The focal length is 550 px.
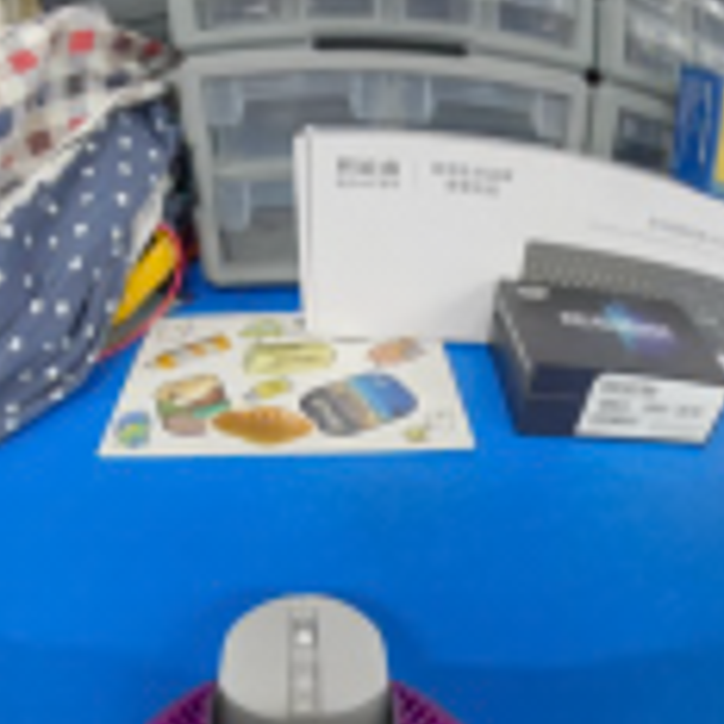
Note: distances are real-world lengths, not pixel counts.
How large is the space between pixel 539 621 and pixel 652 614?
0.199 feet

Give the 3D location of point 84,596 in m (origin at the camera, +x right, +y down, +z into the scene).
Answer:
(-0.123, 0.100, 0.203)

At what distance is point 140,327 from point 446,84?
277 mm

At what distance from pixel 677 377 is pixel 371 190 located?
206mm

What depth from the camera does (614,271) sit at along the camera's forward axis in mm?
339

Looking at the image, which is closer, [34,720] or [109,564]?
[34,720]

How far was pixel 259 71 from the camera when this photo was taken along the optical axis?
12.81 inches

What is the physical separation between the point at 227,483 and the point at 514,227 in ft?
0.75

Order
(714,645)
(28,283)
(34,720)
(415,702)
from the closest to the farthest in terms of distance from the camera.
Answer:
(415,702), (34,720), (714,645), (28,283)

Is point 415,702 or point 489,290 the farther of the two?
point 489,290

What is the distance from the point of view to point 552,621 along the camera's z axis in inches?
8.14

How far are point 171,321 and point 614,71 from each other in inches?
15.01

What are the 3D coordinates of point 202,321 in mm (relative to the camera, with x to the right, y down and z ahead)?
(-115, -33, 392)

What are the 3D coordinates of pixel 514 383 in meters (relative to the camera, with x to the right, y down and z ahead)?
(0.088, 0.010, 0.306)

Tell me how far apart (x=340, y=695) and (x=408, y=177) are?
276 mm

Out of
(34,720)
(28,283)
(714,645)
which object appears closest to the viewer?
(34,720)

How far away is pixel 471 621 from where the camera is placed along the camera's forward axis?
0.21 meters

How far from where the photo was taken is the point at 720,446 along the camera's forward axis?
310 mm

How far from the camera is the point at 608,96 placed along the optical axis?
327 mm

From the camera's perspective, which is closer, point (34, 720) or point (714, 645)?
point (34, 720)

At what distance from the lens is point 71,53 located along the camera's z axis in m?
0.31

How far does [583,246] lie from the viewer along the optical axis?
33.2 cm

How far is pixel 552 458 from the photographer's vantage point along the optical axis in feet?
0.95
